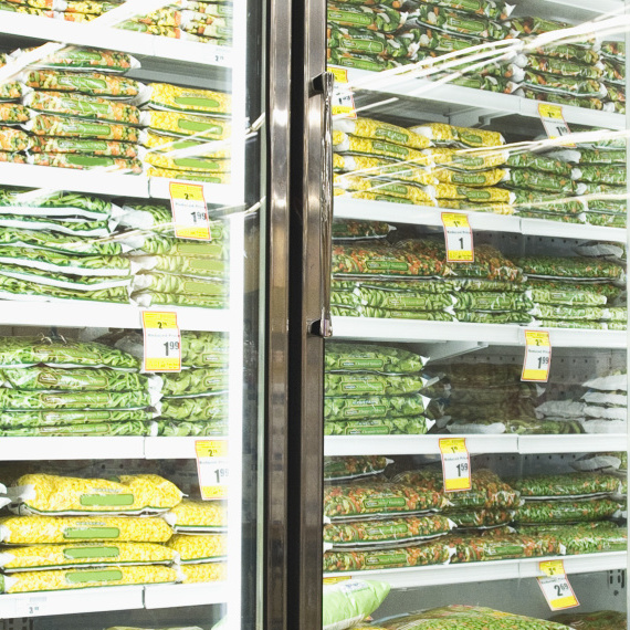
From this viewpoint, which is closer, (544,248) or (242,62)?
(242,62)

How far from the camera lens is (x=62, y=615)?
8.16 ft

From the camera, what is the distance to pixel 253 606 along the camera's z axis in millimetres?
2121

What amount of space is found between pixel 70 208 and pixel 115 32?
13.6 inches

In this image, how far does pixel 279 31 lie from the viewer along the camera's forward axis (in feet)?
6.94

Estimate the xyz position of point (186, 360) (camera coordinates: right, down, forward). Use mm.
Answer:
(-239, 84, 2489)

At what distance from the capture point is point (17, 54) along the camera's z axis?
237cm

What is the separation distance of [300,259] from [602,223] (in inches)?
38.2

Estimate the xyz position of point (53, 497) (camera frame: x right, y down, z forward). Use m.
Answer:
(-0.45, 0.32, 2.34)

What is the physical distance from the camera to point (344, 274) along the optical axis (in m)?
2.71

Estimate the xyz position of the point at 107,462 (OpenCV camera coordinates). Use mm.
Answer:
(-389, 275, 2527)

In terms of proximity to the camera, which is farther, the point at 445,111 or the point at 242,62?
the point at 445,111

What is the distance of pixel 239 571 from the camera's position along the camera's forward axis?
2.15 m

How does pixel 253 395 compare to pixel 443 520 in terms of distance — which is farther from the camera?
pixel 443 520

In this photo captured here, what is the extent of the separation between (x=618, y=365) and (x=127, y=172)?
1.30 metres

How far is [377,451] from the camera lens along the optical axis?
248 cm

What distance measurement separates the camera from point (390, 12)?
9.41ft

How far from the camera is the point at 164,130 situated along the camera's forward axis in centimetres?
246

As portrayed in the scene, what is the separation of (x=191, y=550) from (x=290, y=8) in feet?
3.24

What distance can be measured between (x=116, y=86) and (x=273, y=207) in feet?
1.70

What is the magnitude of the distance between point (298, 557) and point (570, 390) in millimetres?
1136
